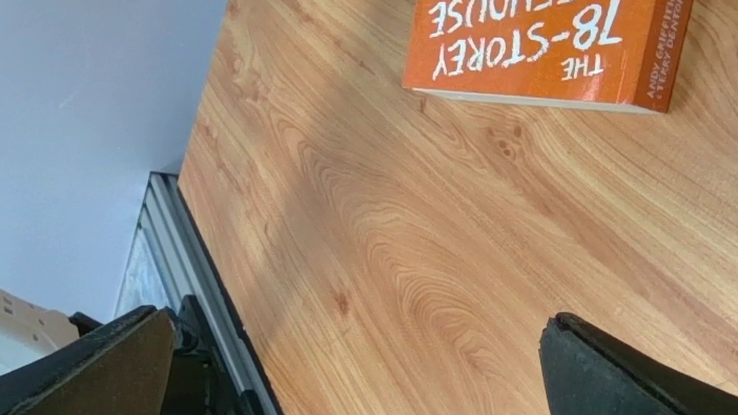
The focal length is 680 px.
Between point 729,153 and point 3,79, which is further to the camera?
point 3,79

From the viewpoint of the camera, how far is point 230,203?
24.47 inches

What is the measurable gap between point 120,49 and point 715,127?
0.62 metres

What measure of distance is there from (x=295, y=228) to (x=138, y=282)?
393 mm

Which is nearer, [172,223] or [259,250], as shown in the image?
[259,250]

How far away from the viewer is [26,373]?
101mm

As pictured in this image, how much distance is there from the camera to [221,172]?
2.120 feet

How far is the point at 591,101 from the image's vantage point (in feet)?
0.88

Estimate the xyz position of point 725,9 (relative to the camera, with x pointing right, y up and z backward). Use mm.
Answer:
(130, 72, -253)

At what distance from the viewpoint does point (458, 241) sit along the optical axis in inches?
14.21

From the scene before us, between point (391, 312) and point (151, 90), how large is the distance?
0.47m

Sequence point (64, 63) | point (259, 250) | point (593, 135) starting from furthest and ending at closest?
point (64, 63) → point (259, 250) → point (593, 135)

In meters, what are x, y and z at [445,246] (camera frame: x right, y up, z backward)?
(0.041, -0.021, -0.369)

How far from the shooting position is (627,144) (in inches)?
11.09

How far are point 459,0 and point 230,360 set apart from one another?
38.0cm

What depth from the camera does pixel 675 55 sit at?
0.26m

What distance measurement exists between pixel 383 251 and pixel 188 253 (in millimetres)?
346

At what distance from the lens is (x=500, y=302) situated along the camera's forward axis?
332 mm

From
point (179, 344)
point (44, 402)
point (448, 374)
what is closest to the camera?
point (44, 402)

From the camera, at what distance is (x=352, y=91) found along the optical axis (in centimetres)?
46.0

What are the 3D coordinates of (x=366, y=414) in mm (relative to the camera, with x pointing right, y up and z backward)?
(-2, -129, -416)

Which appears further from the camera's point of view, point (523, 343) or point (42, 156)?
point (42, 156)

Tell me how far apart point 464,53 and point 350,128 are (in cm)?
14.8
